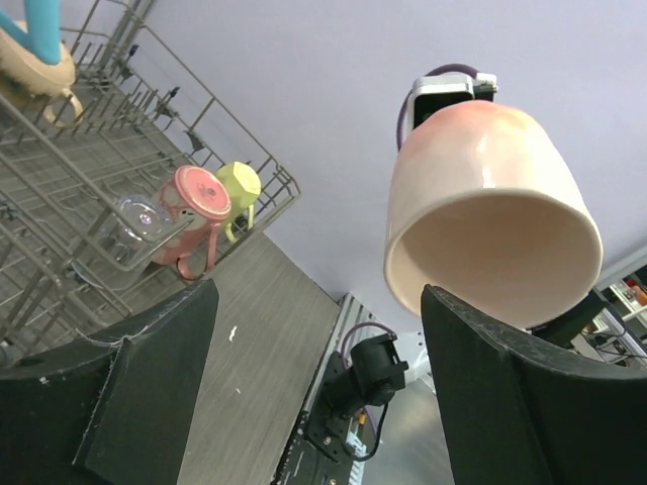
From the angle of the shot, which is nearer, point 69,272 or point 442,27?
point 69,272

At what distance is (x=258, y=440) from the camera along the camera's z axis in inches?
20.00

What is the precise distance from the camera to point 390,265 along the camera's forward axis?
17.5 cm

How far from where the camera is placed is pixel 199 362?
0.130 metres

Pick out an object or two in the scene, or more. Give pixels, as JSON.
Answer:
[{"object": "clear glass", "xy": [130, 218]}]

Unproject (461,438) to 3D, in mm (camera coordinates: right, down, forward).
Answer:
(37, 52, 106)

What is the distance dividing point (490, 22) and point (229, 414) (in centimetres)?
73.9

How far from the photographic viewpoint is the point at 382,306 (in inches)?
36.50

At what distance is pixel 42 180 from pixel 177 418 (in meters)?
0.556

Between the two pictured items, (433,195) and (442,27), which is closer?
(433,195)

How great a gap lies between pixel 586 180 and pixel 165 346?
844 millimetres

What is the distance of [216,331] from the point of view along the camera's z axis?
1.894 ft

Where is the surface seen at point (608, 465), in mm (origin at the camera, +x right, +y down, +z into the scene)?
(42, 33, 57)

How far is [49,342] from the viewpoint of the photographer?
0.404 m

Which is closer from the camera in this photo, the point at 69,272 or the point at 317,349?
the point at 69,272

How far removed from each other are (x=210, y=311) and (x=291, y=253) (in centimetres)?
76.6

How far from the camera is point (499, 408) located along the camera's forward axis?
0.084m

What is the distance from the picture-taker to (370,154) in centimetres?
79.4
